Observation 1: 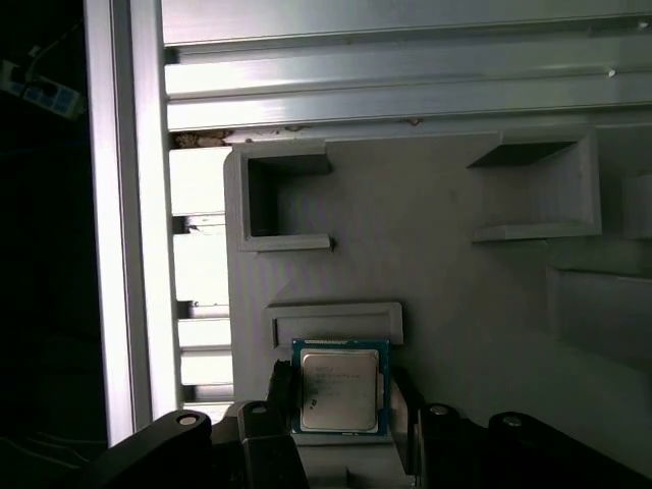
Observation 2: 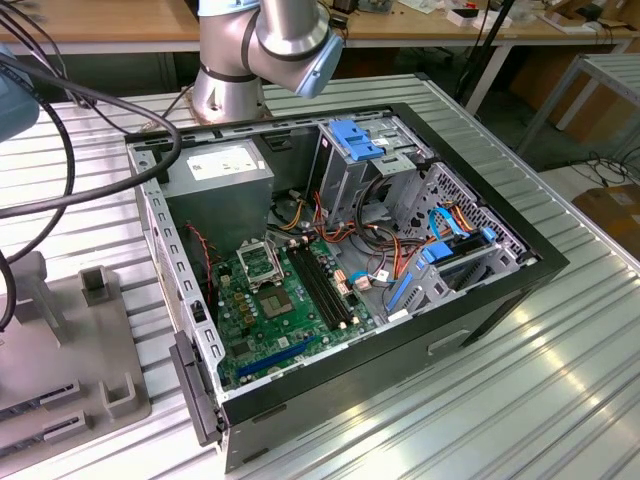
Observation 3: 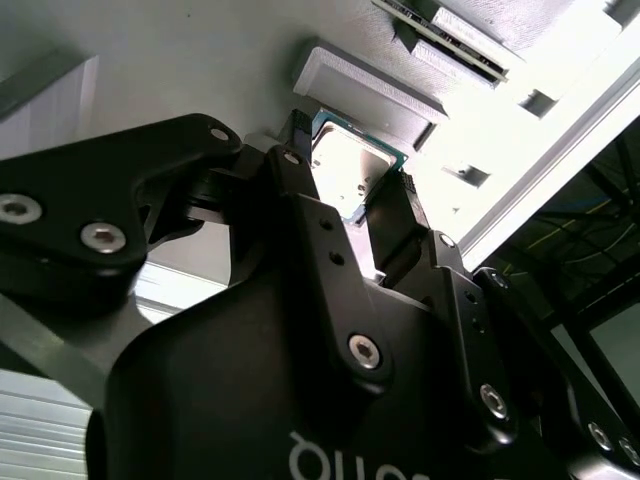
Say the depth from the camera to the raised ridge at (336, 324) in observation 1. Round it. 17 centimeters or so.
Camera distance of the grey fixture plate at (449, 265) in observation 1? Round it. It's 18 centimeters away.
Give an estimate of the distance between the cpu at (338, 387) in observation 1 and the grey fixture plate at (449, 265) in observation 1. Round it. Close to 7 centimeters.
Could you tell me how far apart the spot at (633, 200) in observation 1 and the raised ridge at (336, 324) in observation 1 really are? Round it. The distance is about 14 centimeters.
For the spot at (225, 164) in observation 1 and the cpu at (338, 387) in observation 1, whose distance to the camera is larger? The spot at (225, 164) in observation 1, it's more distant.
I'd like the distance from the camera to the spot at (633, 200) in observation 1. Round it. About 17 centimeters.
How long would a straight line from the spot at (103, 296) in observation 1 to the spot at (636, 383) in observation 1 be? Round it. I get 25 centimeters.
